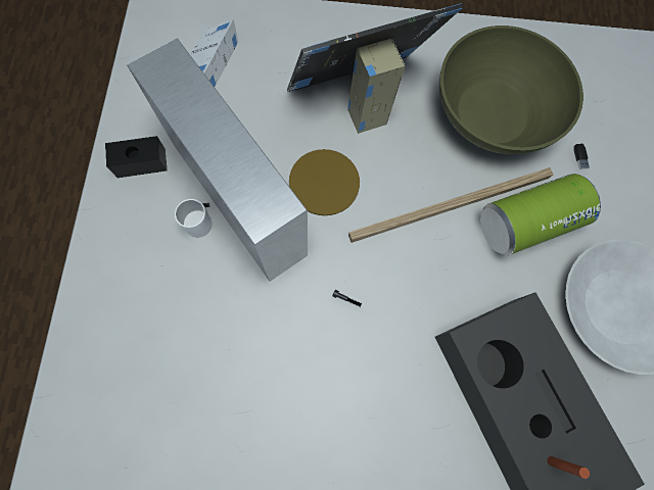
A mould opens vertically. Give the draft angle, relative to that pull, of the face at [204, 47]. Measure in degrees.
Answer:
50 degrees
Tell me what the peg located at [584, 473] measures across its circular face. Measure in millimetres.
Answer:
9 mm
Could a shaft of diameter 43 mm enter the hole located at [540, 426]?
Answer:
No
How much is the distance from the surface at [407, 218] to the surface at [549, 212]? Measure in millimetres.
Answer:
160 mm
